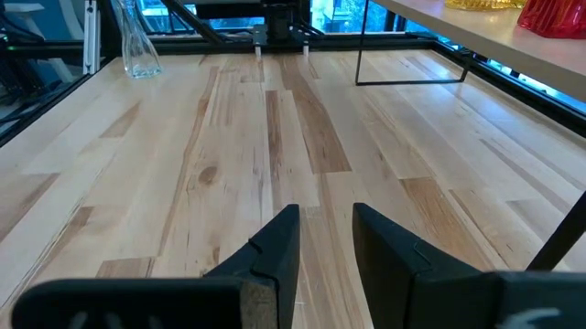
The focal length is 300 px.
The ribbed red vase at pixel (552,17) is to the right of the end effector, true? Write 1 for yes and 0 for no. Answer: 1
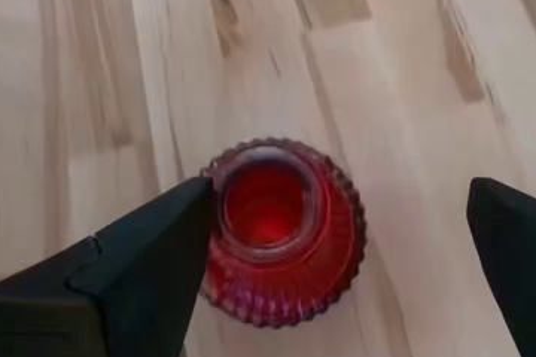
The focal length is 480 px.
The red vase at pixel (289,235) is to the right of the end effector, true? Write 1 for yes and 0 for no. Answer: 0
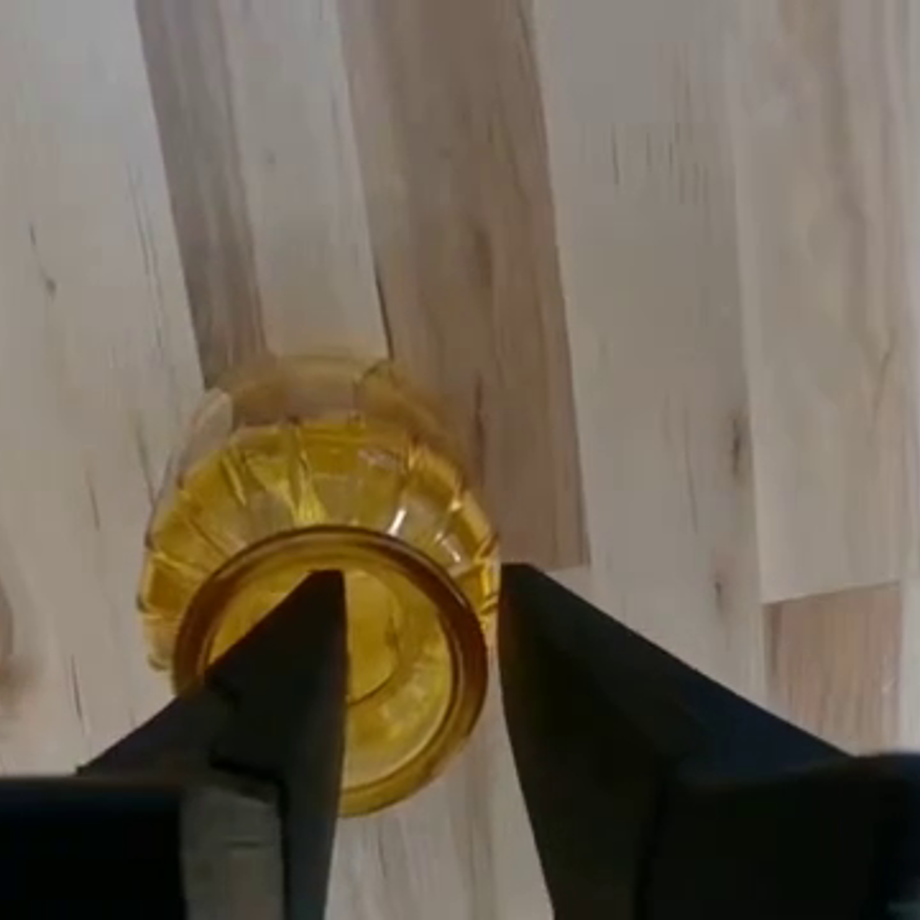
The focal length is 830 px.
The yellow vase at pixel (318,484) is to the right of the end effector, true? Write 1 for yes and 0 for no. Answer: 0
